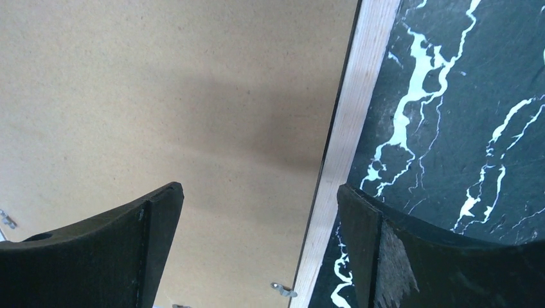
Do we move right or left to line up with the small metal clip near x=286, y=292? -> right
